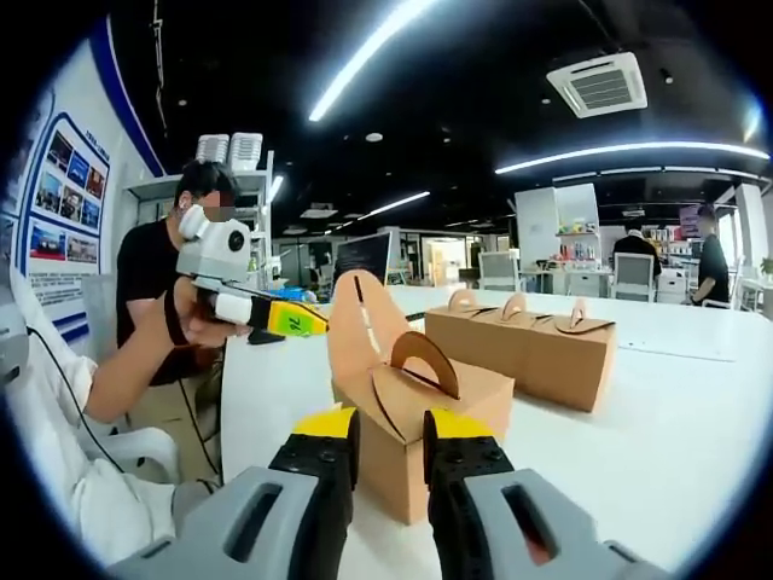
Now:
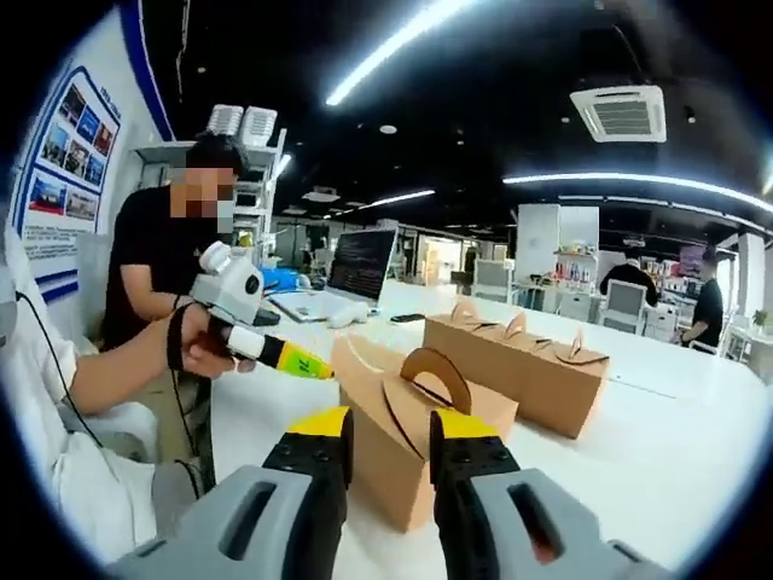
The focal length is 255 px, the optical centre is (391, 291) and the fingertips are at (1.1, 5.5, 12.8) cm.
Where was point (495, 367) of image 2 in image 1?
[497, 349]
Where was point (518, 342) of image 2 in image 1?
[519, 321]
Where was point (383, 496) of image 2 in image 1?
[383, 486]
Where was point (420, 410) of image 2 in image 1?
[410, 397]
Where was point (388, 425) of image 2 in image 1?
[380, 419]
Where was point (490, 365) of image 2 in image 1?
[491, 348]
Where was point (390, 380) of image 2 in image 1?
[380, 370]
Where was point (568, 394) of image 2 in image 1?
[574, 366]
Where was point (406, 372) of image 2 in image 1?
[395, 360]
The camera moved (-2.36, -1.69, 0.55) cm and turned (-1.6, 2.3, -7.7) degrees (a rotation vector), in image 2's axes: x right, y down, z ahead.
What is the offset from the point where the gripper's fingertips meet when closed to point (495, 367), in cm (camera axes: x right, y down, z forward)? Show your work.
Match in image 1: (497, 349)
Lens distortion: too large to triangulate
Depth by eye: about 30.6 cm
Right of the camera: about 13.8 cm
Down from the camera: about 10.1 cm
Offset = (right, down, depth) - fingertips = (13.8, 10.1, 30.6) - (1.1, 5.5, 12.8) = (12.7, 4.6, 17.8) cm
Would the fingertips close on that exact spot? no
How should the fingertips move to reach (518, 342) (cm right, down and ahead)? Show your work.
Match in image 1: (519, 321)
Lens distortion: too large to triangulate
Depth by eye: about 30.2 cm
Right of the camera: about 16.8 cm
Down from the camera: about 6.7 cm
Offset = (right, down, depth) - fingertips = (16.8, 6.7, 30.2) - (1.1, 5.5, 12.8) = (15.7, 1.2, 17.4) cm
Would the fingertips close on that exact spot? no
